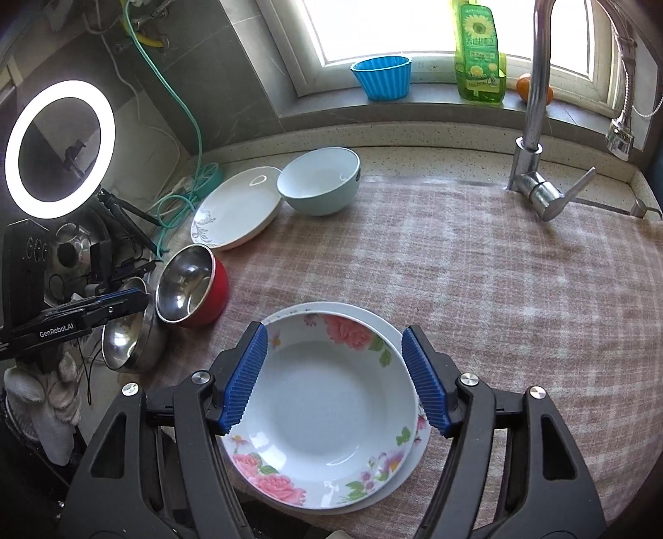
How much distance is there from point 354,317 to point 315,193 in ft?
0.643

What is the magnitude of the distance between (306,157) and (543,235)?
1.093 ft

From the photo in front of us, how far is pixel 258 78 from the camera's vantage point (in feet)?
1.288

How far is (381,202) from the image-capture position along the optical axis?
328 millimetres

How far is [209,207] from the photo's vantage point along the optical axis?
0.419m

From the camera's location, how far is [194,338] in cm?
29.8

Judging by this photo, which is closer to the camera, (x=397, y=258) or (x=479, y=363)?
(x=479, y=363)

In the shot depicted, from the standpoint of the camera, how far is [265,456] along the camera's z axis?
0.172 metres

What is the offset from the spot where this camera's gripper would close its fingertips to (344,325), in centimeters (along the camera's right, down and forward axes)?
(0.9, 1.7, 8.5)

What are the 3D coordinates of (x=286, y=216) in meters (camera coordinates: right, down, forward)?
(-0.068, -0.067, 0.366)

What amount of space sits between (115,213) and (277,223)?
39.0 centimetres

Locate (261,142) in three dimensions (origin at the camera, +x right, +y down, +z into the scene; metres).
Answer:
(-0.163, -0.276, 0.525)

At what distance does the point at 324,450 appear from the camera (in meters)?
0.175

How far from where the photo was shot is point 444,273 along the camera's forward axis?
24.9 centimetres

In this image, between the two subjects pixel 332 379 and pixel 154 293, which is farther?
pixel 154 293

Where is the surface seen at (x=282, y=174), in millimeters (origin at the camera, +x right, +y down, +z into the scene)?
(-68, -120, 330)

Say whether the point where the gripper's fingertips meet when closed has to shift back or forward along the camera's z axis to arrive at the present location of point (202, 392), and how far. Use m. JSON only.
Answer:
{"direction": "back", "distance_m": 0.063}

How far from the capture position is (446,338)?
0.214 metres

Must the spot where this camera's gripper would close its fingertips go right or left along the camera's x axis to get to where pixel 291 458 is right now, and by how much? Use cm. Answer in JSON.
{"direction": "left", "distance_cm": 3.7}

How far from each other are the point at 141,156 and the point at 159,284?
45.7cm

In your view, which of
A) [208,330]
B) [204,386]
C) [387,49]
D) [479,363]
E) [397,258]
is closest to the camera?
[204,386]

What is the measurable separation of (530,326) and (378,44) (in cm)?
56.8

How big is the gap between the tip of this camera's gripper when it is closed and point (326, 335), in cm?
9.7

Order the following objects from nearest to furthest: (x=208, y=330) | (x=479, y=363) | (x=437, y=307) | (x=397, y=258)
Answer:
(x=479, y=363) < (x=437, y=307) < (x=397, y=258) < (x=208, y=330)

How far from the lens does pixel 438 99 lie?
1.158 feet

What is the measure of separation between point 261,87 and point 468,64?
38.4cm

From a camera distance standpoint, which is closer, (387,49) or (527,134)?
(527,134)
